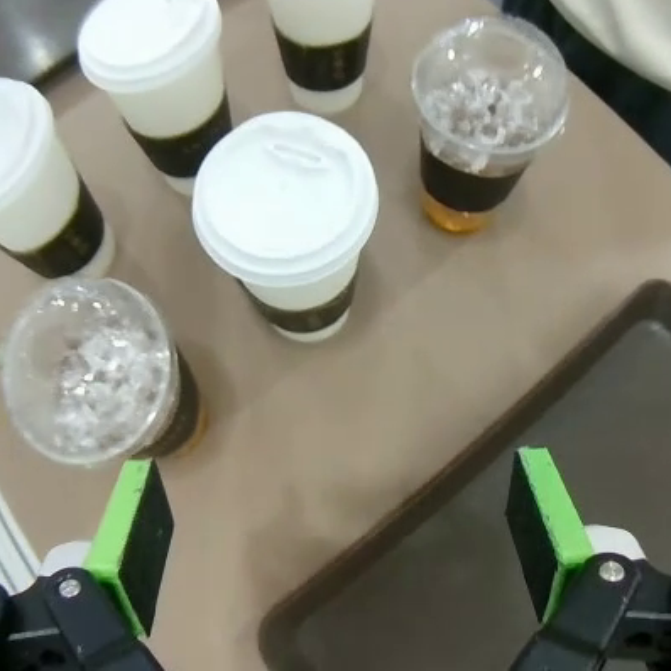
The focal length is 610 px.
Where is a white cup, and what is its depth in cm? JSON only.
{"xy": [288, 196], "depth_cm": 27.8}
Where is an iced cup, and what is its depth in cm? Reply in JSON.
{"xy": [490, 78], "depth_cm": 30.9}
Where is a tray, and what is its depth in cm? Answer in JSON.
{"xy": [666, 458], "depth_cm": 40.5}
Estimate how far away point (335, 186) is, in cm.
28.1
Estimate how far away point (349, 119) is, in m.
0.493
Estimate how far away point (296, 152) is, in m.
0.285
